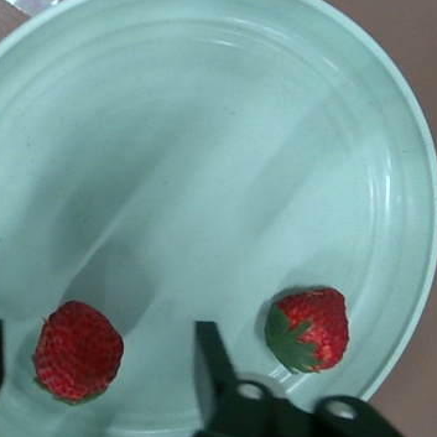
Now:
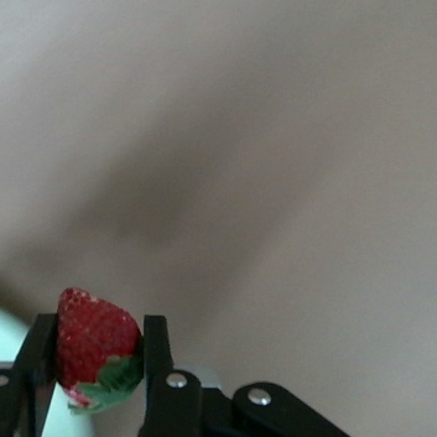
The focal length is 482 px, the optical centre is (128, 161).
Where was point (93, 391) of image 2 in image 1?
moved
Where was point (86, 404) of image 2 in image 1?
moved
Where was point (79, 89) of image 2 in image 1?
out of view
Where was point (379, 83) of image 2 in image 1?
out of view
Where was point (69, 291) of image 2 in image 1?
moved
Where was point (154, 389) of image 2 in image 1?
on the gripper
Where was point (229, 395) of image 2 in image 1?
on the gripper
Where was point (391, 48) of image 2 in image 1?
out of view
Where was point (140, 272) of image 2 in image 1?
out of view
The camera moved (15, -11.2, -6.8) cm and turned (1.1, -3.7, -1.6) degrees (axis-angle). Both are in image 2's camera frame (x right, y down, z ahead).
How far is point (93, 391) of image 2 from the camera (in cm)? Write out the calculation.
In image 1: it moved, so can't triangulate
Estimated depth ≈ 14.2 cm
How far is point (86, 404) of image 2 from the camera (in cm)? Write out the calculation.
In image 1: it moved, so can't triangulate
Estimated depth ≈ 14.4 cm
